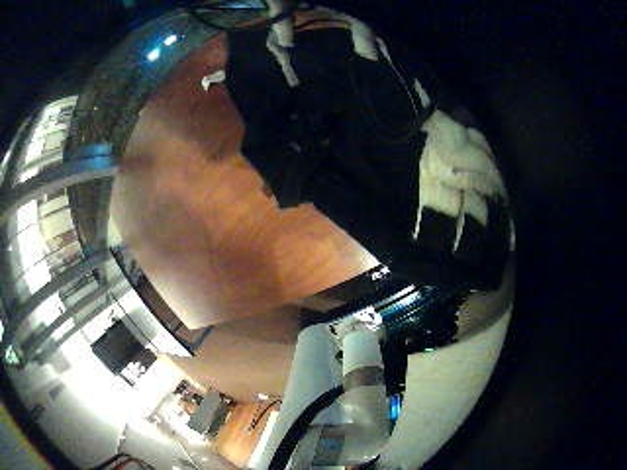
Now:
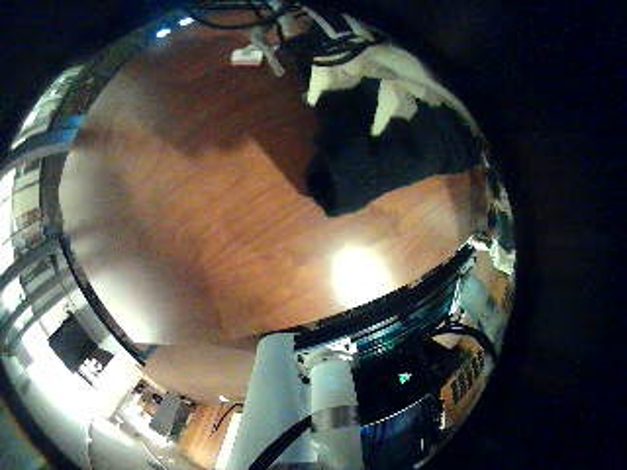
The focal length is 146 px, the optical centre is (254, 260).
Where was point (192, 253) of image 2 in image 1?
[245, 243]
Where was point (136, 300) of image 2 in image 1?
[197, 287]
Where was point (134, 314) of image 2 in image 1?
[193, 300]
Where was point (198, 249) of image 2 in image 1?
[249, 240]
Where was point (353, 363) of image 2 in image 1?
[380, 333]
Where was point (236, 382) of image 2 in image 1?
[275, 377]
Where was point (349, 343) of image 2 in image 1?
[374, 313]
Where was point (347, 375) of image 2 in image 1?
[375, 342]
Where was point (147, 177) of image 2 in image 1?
[207, 195]
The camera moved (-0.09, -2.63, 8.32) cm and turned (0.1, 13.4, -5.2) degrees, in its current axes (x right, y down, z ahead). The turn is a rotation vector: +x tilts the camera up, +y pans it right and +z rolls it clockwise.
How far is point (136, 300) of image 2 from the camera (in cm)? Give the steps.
In image 1: (197, 287)
Lens distortion: too large to triangulate
Depth ~ 23.6 cm
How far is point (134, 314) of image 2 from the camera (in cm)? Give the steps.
In image 1: (193, 300)
Lens distortion: too large to triangulate
Depth ~ 26.3 cm
